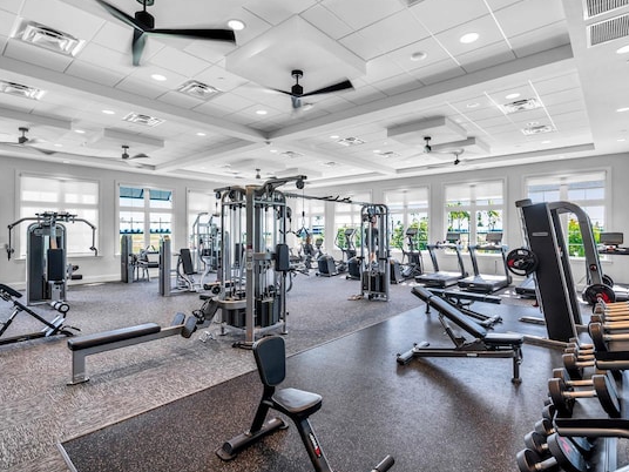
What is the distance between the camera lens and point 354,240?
40.7ft

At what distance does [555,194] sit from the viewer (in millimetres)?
8558

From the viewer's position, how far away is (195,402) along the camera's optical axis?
2.84 metres

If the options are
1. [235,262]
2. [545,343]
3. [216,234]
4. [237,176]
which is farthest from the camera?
[237,176]

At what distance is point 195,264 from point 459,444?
32.8 feet

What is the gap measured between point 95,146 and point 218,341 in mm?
5485

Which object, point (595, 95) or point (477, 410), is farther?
point (595, 95)

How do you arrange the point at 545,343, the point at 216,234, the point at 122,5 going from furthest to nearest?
the point at 216,234
the point at 545,343
the point at 122,5

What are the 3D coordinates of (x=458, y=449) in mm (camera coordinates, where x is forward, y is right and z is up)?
(2174, 886, -1308)

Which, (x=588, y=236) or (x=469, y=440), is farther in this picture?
(x=588, y=236)

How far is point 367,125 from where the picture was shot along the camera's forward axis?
6.20 meters

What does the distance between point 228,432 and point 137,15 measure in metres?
3.06

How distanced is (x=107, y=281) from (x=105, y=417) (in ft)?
26.3

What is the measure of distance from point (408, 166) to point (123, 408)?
29.2 ft

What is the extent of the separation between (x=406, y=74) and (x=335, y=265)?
697cm

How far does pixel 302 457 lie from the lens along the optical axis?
2136 millimetres

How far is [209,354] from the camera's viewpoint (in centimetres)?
395

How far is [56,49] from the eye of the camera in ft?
12.5

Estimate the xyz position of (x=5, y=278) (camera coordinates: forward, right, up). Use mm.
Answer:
(8348, -7010, -970)

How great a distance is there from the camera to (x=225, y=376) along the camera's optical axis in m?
3.33

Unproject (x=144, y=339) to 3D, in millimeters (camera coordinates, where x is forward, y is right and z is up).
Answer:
(3587, -1669, -1024)

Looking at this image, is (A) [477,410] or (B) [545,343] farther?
(B) [545,343]

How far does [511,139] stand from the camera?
706cm
